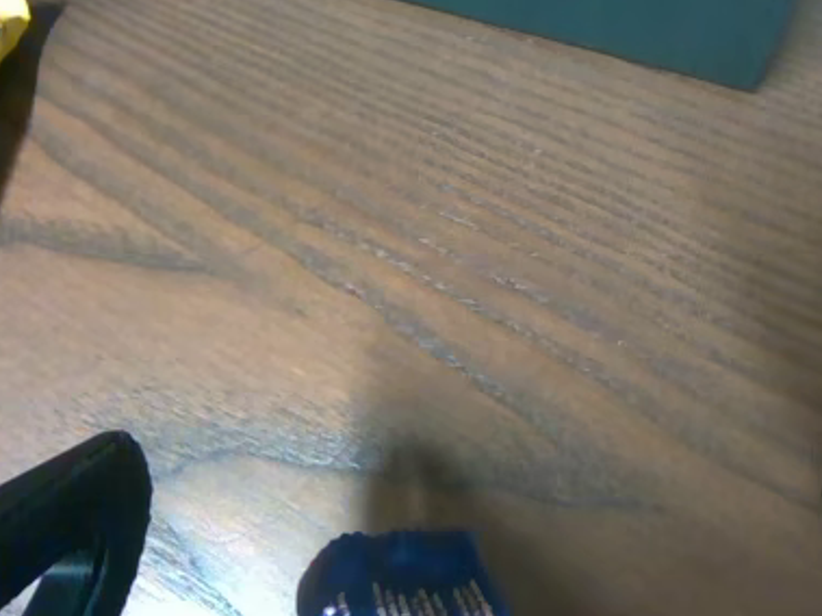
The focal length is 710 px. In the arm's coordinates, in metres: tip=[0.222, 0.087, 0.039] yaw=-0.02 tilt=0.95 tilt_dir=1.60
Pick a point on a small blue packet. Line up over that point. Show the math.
Small blue packet: at (404, 573)
Spot straight below the gripper: (498, 528)
Offset right in the picture ~ -0.015 m
Offset up in the picture ~ -0.009 m
Picture right, in the arm's axes = (cos(yaw), sin(yaw)) = (cos(-0.02), sin(-0.02)) = (1.000, -0.020)
Picture up, in the arm's axes = (-sin(yaw), cos(yaw)) = (0.020, 1.000)
Move = offset right * picture right + offset up * picture up = -0.015 * (1.000, -0.020) + (-0.009) * (0.020, 1.000) = (-0.015, -0.009) m
Goal = tip + move = (0.222, 0.087) + (-0.015, -0.009) = (0.207, 0.078) m
Distance to move = sqrt((-0.015)**2 + (-0.009)**2) = 0.017 m
Lined up before moving (within 0.02 m)? 0.017 < 0.02, so yes
